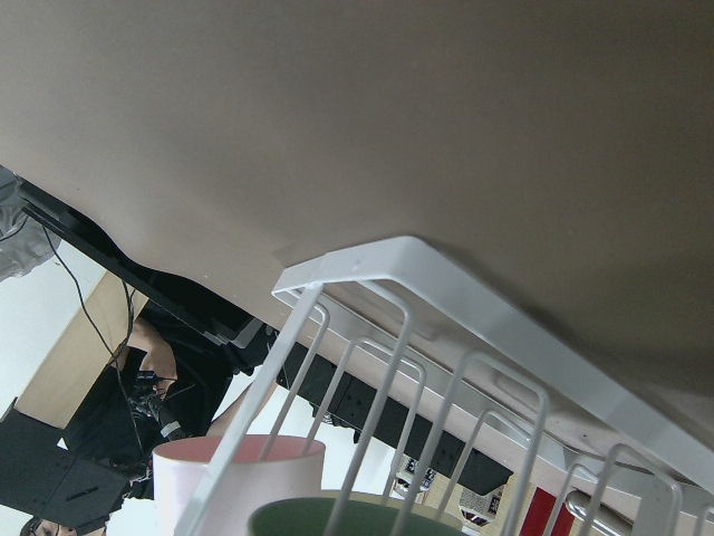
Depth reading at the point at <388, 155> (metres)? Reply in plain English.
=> I'd estimate 0.115 meters.
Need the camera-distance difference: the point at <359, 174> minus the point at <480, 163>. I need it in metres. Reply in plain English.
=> Approximately 0.029 meters.
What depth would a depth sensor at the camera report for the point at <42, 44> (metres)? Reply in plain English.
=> It's about 0.152 meters away.
